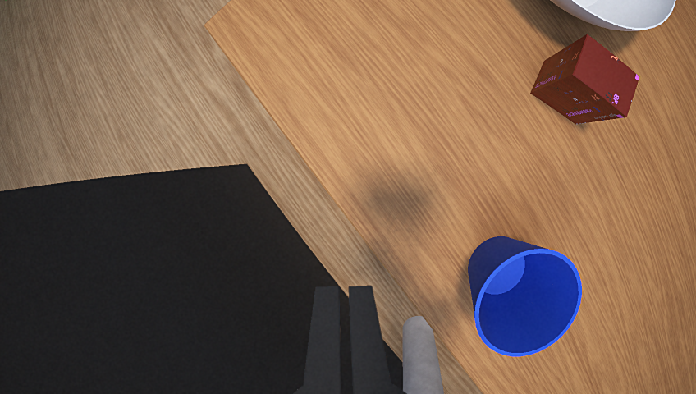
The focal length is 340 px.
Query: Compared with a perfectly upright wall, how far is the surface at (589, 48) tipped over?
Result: approximately 90°
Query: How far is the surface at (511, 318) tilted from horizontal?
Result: approximately 81°
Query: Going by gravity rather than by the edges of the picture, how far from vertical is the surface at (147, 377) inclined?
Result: approximately 0°
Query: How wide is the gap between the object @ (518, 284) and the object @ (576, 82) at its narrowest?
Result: approximately 4 inches
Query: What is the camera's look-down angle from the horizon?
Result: approximately 79°
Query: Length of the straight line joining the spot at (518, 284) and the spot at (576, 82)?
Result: approximately 7 inches
